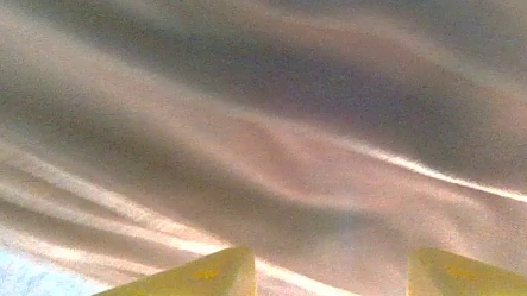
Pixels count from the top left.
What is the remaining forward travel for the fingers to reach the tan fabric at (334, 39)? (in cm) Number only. 2.2
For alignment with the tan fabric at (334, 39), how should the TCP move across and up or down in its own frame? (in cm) 0.1 to the right, 4.1 up
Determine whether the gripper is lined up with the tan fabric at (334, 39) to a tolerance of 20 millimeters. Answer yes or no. no
